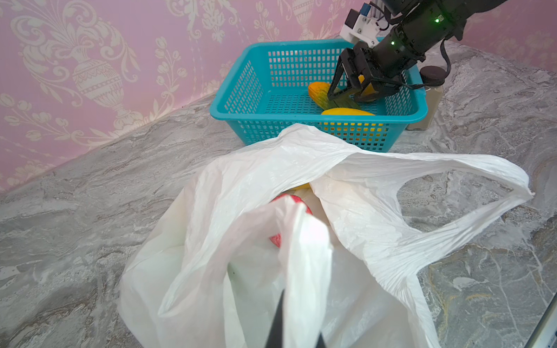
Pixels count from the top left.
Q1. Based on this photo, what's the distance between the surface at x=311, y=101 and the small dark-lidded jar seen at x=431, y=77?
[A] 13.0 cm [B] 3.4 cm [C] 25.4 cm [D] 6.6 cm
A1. C

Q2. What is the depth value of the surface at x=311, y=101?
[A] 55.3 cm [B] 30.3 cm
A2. A

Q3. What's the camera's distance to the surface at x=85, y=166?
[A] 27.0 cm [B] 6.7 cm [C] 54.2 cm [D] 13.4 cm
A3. C

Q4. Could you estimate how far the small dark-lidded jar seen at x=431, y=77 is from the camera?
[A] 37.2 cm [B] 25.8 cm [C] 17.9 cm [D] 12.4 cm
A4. A

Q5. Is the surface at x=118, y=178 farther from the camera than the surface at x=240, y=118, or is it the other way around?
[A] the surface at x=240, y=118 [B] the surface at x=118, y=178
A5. B

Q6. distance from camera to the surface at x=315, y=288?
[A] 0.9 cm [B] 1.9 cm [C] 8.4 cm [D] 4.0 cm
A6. C

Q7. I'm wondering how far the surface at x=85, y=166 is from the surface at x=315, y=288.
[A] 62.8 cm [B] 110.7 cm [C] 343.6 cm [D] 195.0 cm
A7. A

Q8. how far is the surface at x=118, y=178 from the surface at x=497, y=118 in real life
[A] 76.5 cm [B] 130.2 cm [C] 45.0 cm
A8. A

